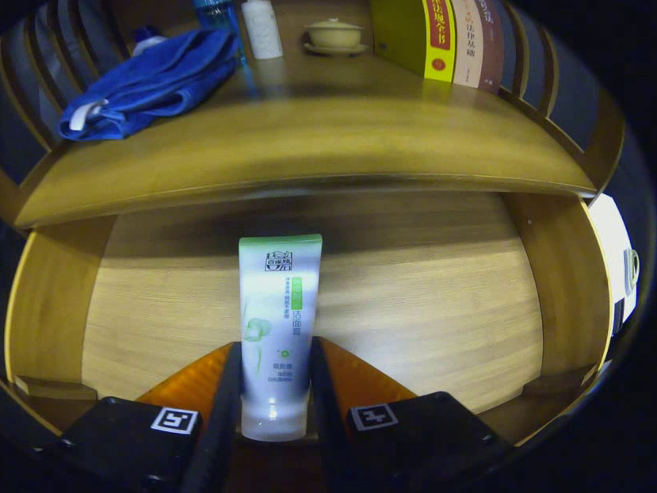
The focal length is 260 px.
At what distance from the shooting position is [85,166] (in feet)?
0.440

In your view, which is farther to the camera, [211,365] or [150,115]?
[150,115]

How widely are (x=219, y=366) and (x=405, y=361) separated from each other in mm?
196

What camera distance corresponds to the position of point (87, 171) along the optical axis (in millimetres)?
130

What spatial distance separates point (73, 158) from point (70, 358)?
0.884ft

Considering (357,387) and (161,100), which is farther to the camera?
(161,100)

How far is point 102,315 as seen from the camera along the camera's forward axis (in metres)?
0.217

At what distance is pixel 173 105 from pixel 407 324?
1.038 ft

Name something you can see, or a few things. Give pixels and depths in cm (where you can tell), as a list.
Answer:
- folded blue towel (150, 83): 12.8 cm
- saucer (334, 51)
- pulled-out drawer (420, 313): 25.7 cm
- white pump bottle (259, 20)
- blue bottle (214, 8)

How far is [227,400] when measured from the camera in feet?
0.246

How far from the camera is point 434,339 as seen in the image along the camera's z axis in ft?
0.799

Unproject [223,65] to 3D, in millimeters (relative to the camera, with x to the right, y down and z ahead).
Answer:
(-83, -192, 167)

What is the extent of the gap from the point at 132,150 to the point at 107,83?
11.2 centimetres

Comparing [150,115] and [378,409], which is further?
[150,115]

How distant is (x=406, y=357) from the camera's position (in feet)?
0.769

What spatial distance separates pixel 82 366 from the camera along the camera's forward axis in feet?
0.582

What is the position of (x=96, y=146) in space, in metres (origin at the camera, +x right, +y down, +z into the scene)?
(-0.207, -0.110, 0.149)

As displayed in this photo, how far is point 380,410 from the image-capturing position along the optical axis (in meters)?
0.067
